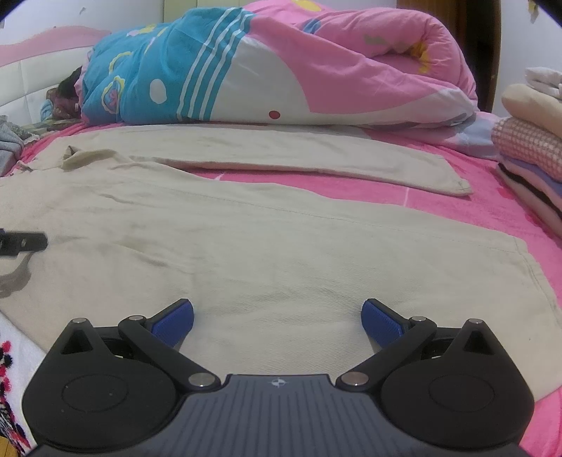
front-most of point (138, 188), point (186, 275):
point (186, 275)
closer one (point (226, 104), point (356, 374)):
point (356, 374)
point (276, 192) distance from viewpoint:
9.8 inches
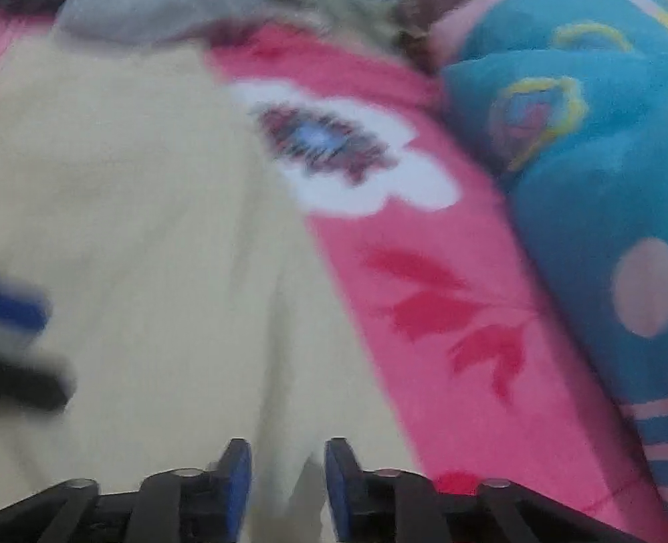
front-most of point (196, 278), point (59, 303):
point (59, 303)
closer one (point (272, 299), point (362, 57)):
point (272, 299)
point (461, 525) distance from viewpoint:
3.4 inches
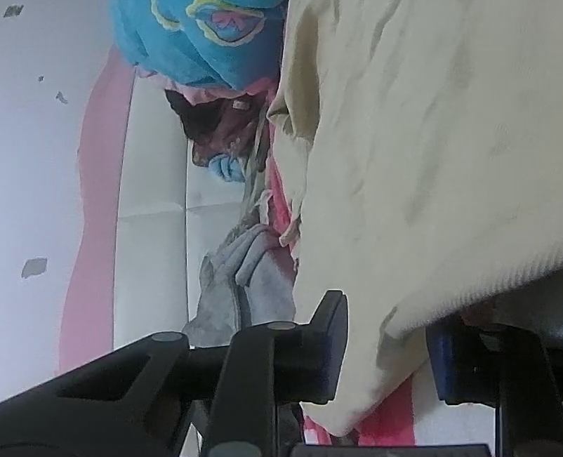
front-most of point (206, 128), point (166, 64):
point (166, 64)
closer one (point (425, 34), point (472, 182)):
point (472, 182)
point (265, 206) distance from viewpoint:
40.5 inches
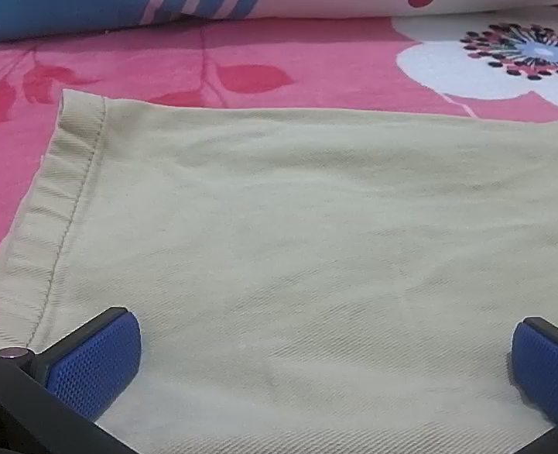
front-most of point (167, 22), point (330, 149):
point (330, 149)
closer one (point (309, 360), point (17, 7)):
point (309, 360)
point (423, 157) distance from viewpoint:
8.7 inches
